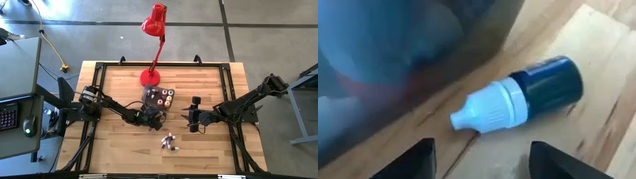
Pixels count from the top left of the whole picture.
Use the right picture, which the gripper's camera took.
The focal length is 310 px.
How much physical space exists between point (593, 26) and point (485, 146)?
80 millimetres

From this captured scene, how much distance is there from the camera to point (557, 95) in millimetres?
113

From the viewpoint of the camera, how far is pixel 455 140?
113 mm

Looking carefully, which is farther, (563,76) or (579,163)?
(563,76)

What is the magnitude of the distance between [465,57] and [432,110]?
0.96 inches

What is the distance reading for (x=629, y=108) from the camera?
128mm

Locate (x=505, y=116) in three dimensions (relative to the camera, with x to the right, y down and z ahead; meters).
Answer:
(0.009, 0.009, 0.107)

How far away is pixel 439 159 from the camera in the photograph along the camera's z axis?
10.9 centimetres

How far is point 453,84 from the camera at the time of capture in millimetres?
124

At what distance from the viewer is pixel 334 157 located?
0.10 m

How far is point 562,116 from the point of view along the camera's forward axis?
123 mm

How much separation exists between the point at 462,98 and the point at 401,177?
54mm

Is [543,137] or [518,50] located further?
[518,50]

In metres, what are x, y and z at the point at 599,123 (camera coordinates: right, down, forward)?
(0.048, 0.013, 0.123)

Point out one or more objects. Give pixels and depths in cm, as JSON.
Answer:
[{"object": "dark blue bottle", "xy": [521, 94], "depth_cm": 10.8}]

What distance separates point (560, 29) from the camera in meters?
0.15

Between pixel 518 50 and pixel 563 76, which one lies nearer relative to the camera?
pixel 563 76

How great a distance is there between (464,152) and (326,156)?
0.05 m
